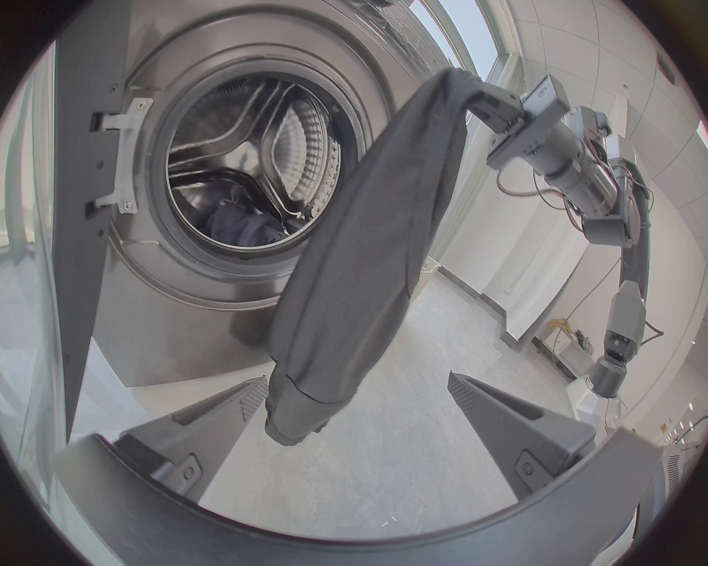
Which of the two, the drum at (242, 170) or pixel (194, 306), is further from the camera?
drum at (242, 170)

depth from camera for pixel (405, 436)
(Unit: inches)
17.9

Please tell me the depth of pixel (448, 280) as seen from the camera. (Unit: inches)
90.3

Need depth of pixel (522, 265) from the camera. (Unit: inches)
71.1

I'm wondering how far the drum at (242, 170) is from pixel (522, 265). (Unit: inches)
105.4

